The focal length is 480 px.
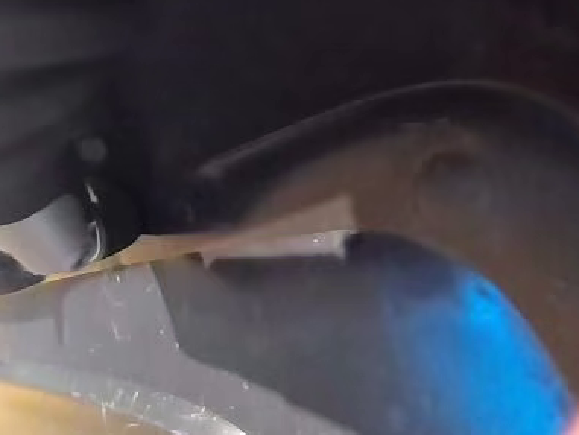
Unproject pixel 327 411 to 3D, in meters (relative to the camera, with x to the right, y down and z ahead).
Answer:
(0.007, 0.036, 0.088)

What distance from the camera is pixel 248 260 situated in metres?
0.101

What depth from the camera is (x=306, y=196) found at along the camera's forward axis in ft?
0.312

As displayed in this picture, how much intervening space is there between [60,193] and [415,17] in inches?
2.87

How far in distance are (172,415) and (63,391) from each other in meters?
0.041

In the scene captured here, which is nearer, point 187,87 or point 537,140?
point 537,140

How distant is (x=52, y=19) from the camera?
64 mm

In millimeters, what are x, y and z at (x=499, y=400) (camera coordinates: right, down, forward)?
(32, 28, 75)

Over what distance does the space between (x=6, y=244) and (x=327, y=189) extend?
0.213 ft

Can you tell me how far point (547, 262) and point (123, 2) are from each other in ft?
0.249

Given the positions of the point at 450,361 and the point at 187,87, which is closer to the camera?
the point at 450,361

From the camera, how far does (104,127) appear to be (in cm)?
12.0

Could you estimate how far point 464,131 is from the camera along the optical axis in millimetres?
83

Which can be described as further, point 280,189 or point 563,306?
point 280,189

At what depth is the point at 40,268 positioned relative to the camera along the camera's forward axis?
0.100 metres

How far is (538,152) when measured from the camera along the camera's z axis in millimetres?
78

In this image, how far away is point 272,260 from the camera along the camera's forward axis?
0.098 metres

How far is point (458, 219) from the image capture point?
0.267ft

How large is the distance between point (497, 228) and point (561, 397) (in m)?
0.026

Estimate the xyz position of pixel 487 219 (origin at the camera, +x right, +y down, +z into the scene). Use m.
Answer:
(0.031, 0.000, 0.079)

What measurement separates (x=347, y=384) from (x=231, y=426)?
0.028 m
